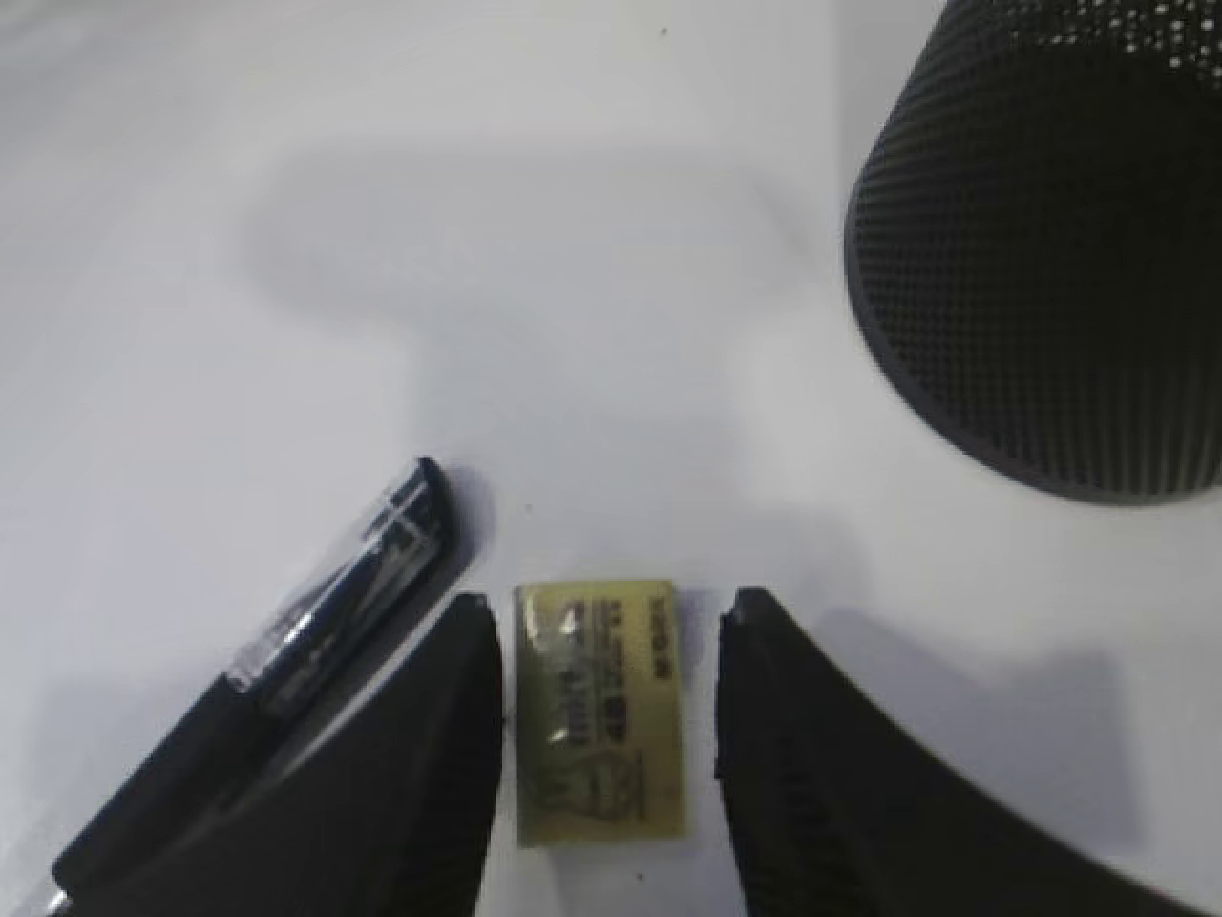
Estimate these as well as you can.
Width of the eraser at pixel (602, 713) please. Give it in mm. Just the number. 21
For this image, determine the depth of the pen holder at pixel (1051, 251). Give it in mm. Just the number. 105
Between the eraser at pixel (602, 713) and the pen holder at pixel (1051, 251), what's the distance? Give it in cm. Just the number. 7.7
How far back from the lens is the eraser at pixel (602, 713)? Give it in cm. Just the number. 12.0
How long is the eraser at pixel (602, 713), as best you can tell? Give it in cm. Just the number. 3.2
